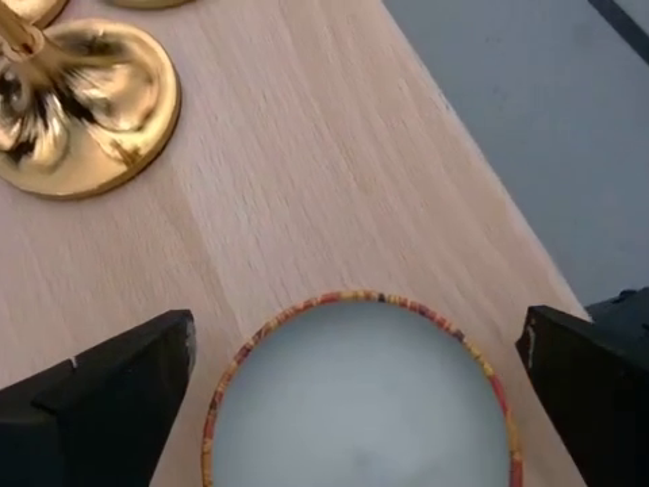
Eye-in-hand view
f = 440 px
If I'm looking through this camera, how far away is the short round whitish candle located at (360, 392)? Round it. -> 8 centimeters.
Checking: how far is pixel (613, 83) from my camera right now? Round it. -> 131 centimeters.
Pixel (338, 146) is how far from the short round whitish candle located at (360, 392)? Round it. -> 8 centimeters.
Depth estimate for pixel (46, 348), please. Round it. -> 12 centimeters.
